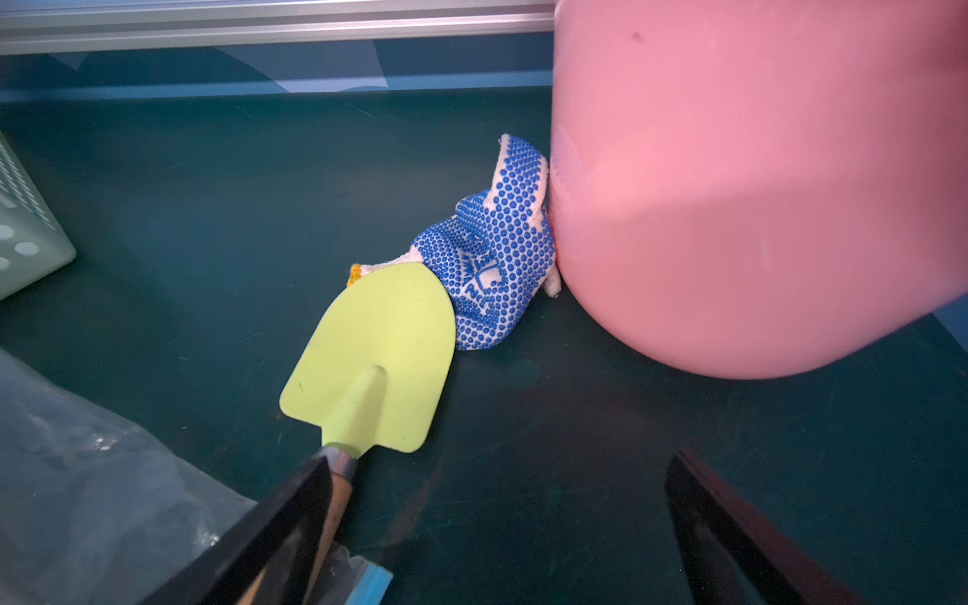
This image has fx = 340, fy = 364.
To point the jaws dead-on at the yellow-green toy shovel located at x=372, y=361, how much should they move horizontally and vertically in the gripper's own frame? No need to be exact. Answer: 0.06 meters to the left, 0.02 meters down
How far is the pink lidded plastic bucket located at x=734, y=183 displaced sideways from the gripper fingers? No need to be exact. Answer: 0.07 meters to the right
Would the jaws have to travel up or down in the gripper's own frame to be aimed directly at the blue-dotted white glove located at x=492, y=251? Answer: up
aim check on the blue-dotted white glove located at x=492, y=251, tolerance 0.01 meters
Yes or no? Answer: no
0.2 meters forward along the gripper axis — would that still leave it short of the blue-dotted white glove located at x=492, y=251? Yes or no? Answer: no
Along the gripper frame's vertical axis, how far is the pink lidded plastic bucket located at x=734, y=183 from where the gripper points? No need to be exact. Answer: 0.07 meters up
